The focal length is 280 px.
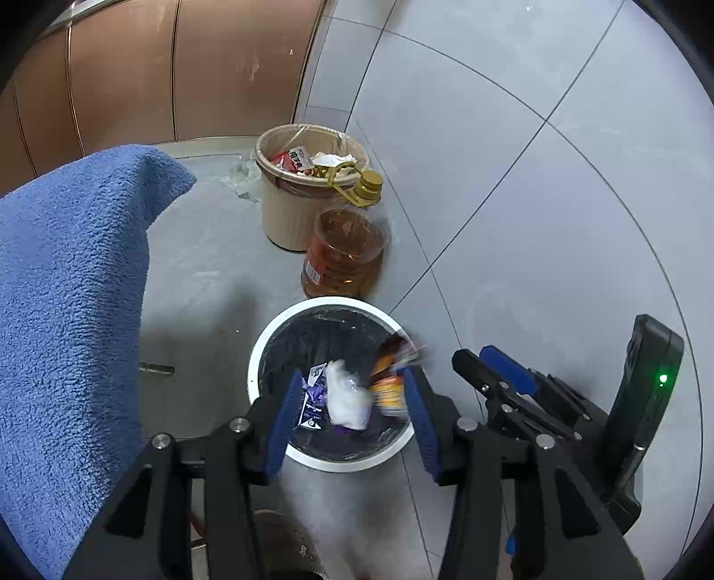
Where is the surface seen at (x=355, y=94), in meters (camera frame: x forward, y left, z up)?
(0.635, -0.007, 0.601)

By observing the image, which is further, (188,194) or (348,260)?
(188,194)

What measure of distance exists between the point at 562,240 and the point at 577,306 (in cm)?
6.9

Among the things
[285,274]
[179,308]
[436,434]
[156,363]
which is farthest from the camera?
[285,274]

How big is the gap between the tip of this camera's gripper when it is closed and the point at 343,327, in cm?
30.9

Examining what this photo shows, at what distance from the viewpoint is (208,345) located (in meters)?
0.558

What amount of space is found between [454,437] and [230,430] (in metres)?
0.066

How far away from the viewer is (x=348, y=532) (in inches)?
16.93

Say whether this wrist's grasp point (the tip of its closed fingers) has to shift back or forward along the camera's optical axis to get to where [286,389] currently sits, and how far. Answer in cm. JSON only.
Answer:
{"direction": "back", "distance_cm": 3.1}

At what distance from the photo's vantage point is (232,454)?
6.2 centimetres

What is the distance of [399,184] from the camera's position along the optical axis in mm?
506

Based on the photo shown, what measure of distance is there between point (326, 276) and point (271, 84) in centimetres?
70.5

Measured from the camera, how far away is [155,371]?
0.462 m

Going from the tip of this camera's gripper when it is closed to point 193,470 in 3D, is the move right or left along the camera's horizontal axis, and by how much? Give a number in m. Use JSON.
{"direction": "left", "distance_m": 0.048}

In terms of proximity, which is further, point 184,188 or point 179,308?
point 179,308

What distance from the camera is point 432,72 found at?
343mm

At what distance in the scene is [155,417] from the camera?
0.436 metres

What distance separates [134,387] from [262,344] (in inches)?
7.75

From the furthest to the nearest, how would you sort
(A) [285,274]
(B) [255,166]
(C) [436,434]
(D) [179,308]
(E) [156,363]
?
(B) [255,166] → (A) [285,274] → (D) [179,308] → (E) [156,363] → (C) [436,434]

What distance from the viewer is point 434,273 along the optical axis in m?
0.436

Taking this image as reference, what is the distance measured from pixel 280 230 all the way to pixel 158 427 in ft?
1.847

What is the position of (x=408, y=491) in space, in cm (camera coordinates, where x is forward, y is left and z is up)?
(51.4, -12.8, -44.4)

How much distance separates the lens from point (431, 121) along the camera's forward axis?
382 millimetres

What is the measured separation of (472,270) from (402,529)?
1.905 ft

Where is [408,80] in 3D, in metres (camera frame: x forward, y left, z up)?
(0.411, -0.113, 0.442)

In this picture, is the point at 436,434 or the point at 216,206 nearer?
the point at 436,434

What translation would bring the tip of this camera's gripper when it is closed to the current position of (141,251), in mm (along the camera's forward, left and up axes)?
(60, 191, 79)
